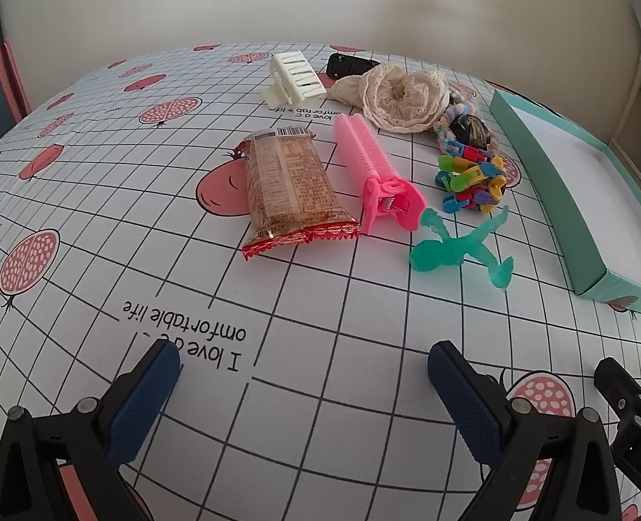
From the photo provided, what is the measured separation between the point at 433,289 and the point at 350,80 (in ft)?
0.70

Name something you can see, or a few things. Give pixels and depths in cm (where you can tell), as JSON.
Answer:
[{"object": "gridded tablecloth", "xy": [111, 217], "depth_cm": 15.1}, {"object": "pastel braided ring", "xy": [449, 141]}, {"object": "cream lace scrunchie", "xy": [399, 95]}, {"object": "pink hair-roller clip", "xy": [375, 174], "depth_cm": 14.7}]

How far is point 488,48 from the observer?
1.288 feet

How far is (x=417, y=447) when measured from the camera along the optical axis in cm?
8.8

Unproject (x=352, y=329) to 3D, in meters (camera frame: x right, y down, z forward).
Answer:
(0.013, 0.028, 0.118)

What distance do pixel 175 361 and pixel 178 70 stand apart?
1.511 ft

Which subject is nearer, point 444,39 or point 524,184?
point 524,184

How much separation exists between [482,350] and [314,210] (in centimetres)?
9.9

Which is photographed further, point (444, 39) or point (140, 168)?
point (444, 39)

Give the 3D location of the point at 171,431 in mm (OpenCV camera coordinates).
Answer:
(-54, 64, 85)

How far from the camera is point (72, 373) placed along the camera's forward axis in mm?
91

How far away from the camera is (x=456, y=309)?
0.413 ft

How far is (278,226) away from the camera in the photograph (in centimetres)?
12.6

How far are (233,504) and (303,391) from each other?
0.168 feet

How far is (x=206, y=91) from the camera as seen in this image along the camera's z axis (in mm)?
277

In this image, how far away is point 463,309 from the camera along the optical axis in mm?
126

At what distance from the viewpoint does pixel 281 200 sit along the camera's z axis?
130 mm

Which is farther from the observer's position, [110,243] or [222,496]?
[110,243]
